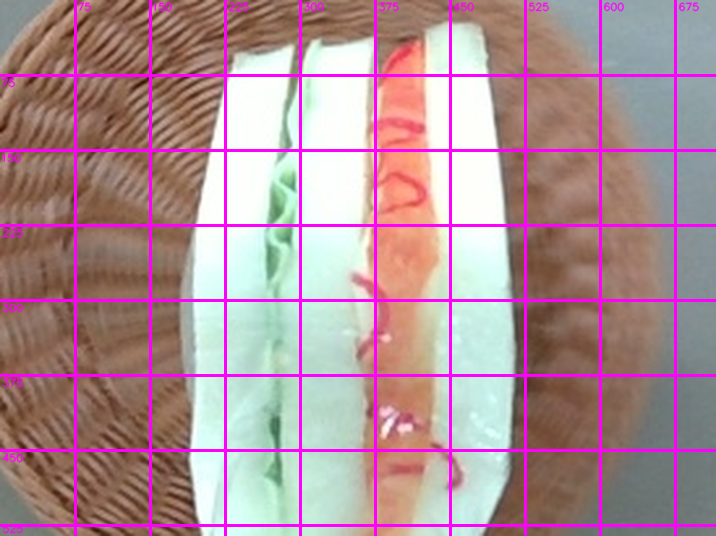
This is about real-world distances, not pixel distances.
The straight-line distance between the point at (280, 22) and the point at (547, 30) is 11.9 centimetres.
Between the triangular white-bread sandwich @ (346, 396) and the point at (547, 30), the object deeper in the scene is the point at (547, 30).
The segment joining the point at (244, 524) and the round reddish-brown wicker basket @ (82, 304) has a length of 34.0 centimetres.
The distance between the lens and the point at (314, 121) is 17.9 centimetres.
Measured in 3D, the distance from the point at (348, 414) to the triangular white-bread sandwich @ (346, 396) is 0.3 centimetres.
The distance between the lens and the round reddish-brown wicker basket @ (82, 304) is 46.5 centimetres.
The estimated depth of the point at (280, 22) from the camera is 43.4 centimetres.
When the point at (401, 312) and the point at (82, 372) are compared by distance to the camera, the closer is the point at (401, 312).
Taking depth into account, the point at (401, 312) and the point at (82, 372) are 34.5 centimetres apart.
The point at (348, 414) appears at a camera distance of 14.5 centimetres.
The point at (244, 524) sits 14.3 centimetres from the camera.
